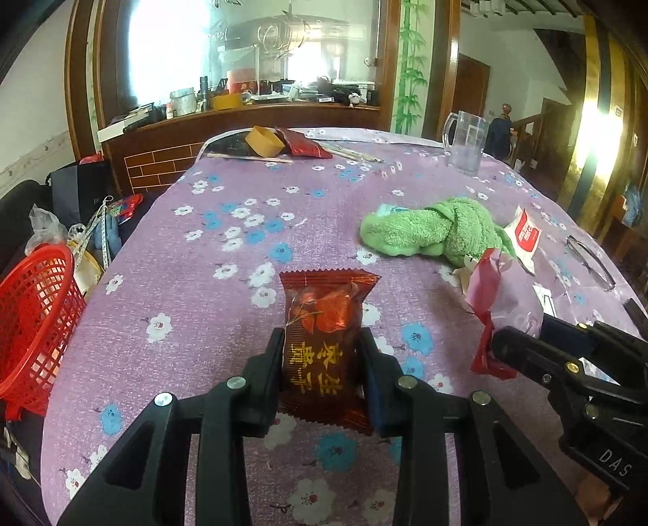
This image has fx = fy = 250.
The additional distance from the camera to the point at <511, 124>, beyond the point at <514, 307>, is 183.2 centimetres.
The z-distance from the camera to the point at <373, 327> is 17.1 centimetres.
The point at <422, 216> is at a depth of 19.9 centimetres.
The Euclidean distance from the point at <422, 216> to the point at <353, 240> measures 7.6 centimetres.
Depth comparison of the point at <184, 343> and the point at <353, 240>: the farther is the point at <353, 240>.
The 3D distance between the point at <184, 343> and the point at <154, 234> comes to 16.7 centimetres.
